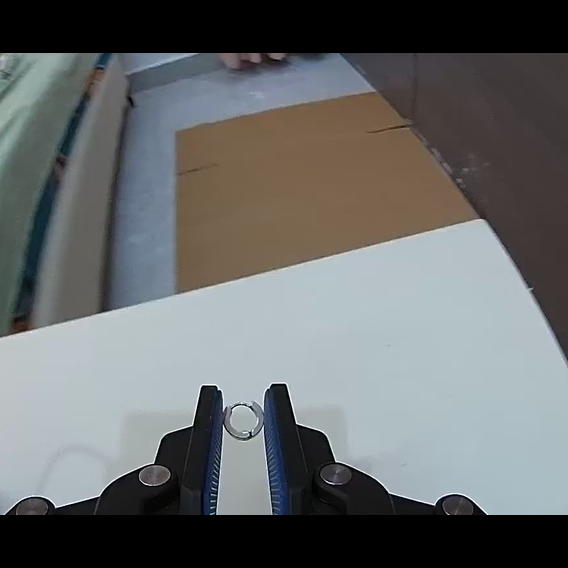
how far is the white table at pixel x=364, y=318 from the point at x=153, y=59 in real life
distance from the point at x=153, y=59 to the white table at pixel x=364, y=318 is roughly 1550 millimeters

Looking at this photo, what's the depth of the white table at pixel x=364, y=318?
The depth of the white table at pixel x=364, y=318 is 210 millimeters.

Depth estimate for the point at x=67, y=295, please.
Measured from the camera, the point at x=67, y=295 is 552 millimeters away.

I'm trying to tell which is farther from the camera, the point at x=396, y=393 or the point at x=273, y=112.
Comparing the point at x=273, y=112 and the point at x=396, y=393, the more distant object is the point at x=273, y=112.

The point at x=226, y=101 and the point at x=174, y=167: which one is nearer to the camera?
Out of the point at x=226, y=101 and the point at x=174, y=167, closest to the camera is the point at x=174, y=167.

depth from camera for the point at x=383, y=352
Measured from the camera, the point at x=383, y=352 is 196 millimeters away.

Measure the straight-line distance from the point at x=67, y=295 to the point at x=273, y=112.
The point at x=67, y=295 and the point at x=273, y=112 sit about 872 millimeters from each other.

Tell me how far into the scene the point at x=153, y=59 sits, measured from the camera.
The distance from the camera to the point at x=153, y=59 comes out to 1343 millimeters.

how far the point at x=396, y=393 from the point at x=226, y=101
The distance of the point at x=396, y=393 from the point at x=226, y=101 is about 1288 millimeters.

